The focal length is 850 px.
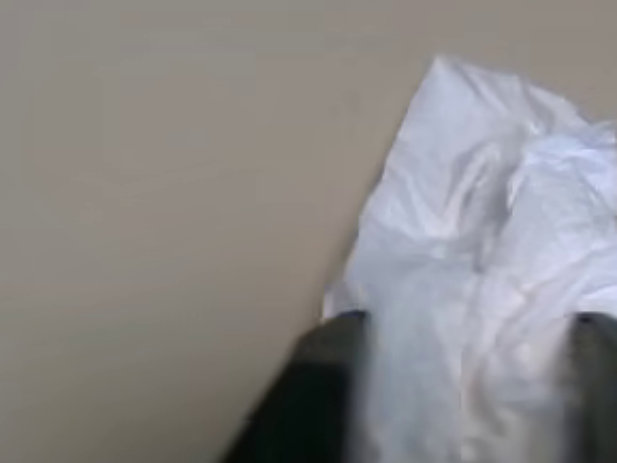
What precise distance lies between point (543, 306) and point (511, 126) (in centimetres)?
4.0

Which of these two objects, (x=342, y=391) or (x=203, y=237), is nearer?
(x=342, y=391)

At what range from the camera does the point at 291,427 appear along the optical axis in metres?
0.088

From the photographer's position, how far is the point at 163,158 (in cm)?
16.9

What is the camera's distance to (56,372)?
0.148m

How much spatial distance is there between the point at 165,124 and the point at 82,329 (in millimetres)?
46

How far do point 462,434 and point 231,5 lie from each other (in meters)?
0.116

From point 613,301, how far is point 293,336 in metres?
0.056

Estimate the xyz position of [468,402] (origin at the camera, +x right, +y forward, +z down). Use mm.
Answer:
(21, 110, 23)

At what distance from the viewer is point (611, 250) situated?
121 millimetres

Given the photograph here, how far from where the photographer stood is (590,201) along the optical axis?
0.128 metres

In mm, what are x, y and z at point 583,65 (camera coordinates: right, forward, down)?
(58, 174, -35)

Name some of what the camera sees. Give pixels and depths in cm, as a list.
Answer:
- tissue [502,272]: 11.9 cm

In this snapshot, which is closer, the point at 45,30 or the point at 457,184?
the point at 457,184

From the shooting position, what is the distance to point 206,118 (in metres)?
0.173

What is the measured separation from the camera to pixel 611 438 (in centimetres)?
9.3

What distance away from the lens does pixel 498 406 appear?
0.108 meters
